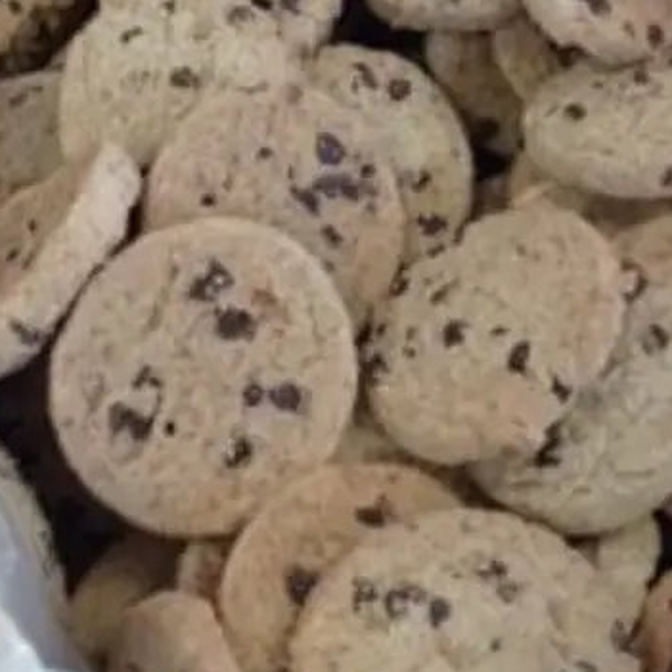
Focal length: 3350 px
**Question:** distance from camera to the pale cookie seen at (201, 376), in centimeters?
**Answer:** Around 60.8 cm.

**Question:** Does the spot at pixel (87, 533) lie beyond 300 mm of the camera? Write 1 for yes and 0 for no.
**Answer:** 1

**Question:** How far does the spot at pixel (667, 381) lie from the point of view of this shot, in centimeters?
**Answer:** The camera is 61.1 cm from the spot at pixel (667, 381).

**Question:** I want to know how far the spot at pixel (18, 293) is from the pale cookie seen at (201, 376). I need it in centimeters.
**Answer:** Looks like 3.6 cm.

